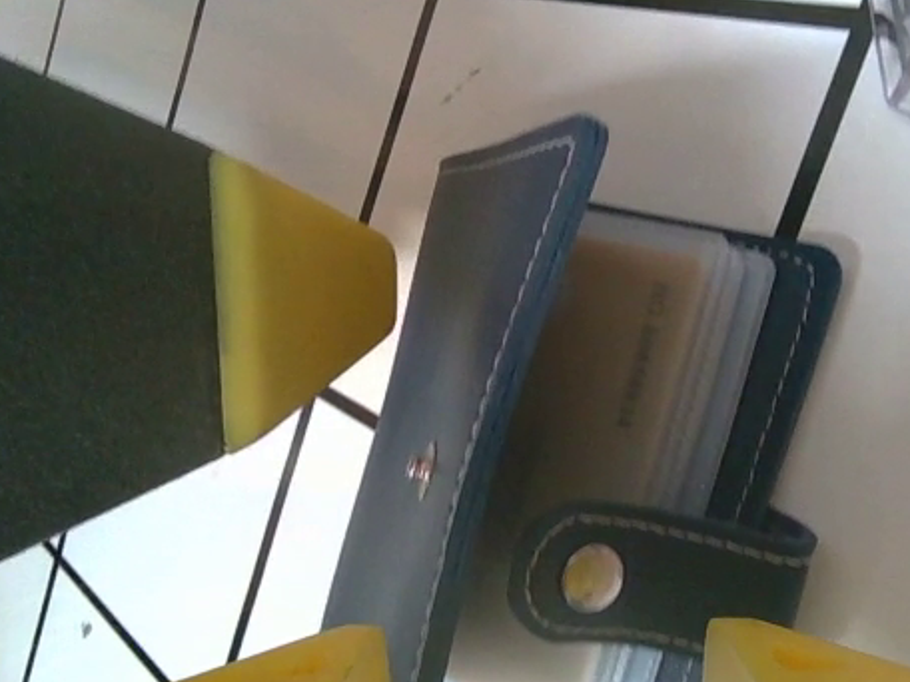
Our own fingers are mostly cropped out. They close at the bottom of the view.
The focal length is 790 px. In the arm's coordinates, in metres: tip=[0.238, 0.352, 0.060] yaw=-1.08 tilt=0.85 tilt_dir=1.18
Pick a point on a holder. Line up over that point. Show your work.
Holder: at (471, 487)
Going straight down, the gripper lands at: (618, 641)
Offset right in the picture ≈ -0.005 m
Offset up in the picture ≈ 0.021 m
Picture right, in the arm's axes = (cos(yaw), sin(yaw)) = (cos(-1.08), sin(-1.08)) = (0.471, -0.882)
Picture up, in the arm's axes = (-sin(yaw), cos(yaw)) = (0.882, 0.471)
Move = offset right * picture right + offset up * picture up = -0.005 * (0.471, -0.882) + 0.021 * (0.882, 0.471) = (0.016, 0.014) m
Goal = tip + move = (0.238, 0.352) + (0.016, 0.014) = (0.254, 0.366) m
Distance to move = sqrt(0.016^2 + 0.014^2) = 0.021 m
Lined up before the move (within 0.02 m)? 0.021 >= 0.02, so no
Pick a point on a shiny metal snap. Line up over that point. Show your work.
Shiny metal snap: at (589, 579)
Going straight down, the gripper lands at: (618, 641)
Offset right in the picture ≈ -0.002 m
Offset up in the picture ≈ 0.009 m
Picture right, in the arm's axes = (cos(yaw), sin(yaw)) = (cos(-1.08), sin(-1.08)) = (0.471, -0.882)
Picture up, in the arm's axes = (-sin(yaw), cos(yaw)) = (0.882, 0.471)
Move = offset right * picture right + offset up * picture up = -0.002 * (0.471, -0.882) + 0.009 * (0.882, 0.471) = (0.007, 0.006) m
Goal = tip + move = (0.238, 0.352) + (0.007, 0.006) = (0.245, 0.358) m
Distance to move = sqrt(0.007^2 + 0.006^2) = 0.009 m
Lined up before the move (within 0.02 m)? 0.009 < 0.02, so yes
